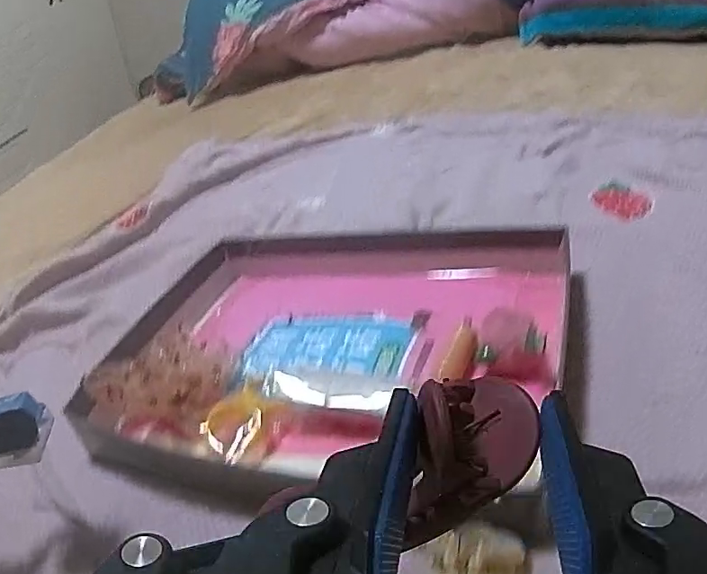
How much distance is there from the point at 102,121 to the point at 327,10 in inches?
75.49

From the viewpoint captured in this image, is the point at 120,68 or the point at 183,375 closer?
the point at 183,375

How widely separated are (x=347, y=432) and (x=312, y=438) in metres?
0.022

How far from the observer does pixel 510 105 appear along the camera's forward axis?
0.758 m

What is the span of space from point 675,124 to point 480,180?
27.0 cm

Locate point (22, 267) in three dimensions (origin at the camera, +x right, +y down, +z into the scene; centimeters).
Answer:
(-52.1, -2.5, 74.5)

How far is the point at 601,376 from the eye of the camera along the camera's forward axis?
0.286m

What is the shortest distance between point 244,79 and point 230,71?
53mm

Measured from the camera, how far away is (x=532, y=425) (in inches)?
4.53

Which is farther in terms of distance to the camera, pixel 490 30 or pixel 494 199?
pixel 490 30

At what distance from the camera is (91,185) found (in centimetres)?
100.9

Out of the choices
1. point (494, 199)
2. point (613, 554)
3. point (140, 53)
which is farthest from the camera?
point (140, 53)

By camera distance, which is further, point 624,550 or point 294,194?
point 294,194

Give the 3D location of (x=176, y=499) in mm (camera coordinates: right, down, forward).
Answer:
(-108, 122, 296)

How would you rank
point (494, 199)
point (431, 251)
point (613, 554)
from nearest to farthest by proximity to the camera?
1. point (613, 554)
2. point (431, 251)
3. point (494, 199)

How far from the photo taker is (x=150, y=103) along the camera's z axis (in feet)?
5.634

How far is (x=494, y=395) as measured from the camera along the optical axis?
0.394 ft

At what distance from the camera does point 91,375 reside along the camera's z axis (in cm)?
35.7

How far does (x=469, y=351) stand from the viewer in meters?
0.319

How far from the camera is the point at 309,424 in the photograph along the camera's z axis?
323 mm

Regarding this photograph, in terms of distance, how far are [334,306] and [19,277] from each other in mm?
565

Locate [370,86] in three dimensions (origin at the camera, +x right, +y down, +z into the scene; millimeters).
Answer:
(22, -403, 1067)

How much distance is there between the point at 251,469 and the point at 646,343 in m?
0.234
